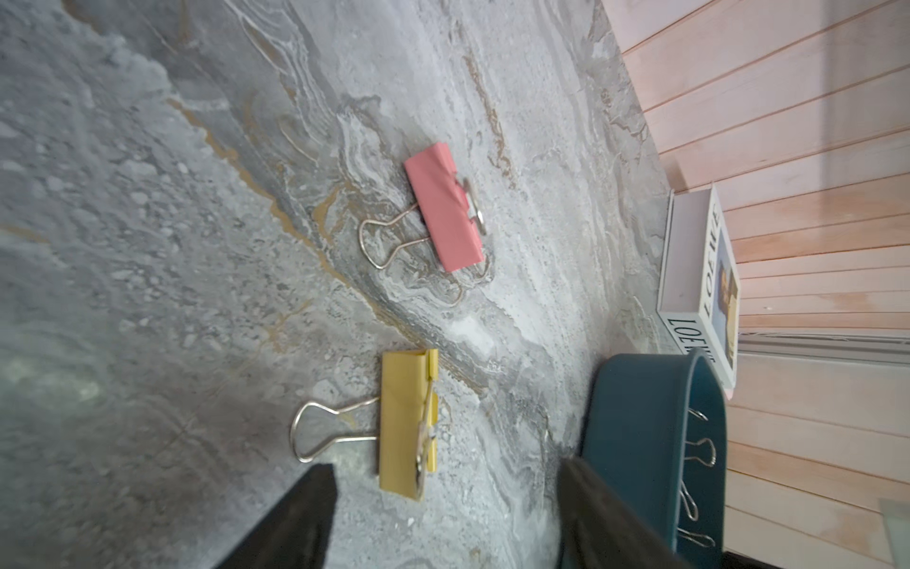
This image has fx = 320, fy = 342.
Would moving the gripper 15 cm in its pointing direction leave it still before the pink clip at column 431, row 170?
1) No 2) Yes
1
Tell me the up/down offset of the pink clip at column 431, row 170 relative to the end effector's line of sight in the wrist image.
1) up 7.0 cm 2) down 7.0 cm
1
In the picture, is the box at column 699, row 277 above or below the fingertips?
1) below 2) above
2
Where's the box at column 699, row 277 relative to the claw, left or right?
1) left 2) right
2
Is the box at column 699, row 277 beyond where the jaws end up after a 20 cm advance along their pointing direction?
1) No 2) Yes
2
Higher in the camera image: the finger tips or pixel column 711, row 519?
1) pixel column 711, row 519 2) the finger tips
2
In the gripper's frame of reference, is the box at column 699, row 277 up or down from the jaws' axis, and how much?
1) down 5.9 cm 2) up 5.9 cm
1
